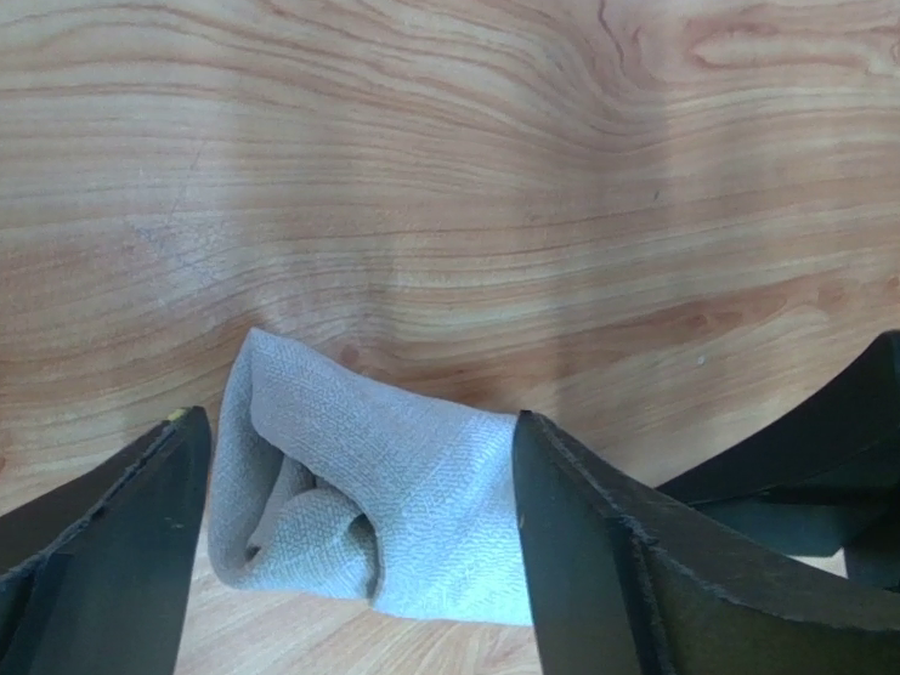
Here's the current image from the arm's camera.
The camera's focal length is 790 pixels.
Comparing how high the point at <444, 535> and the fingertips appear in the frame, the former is lower.
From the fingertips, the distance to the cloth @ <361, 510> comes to 2.4 cm.
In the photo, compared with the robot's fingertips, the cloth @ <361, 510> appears lower.
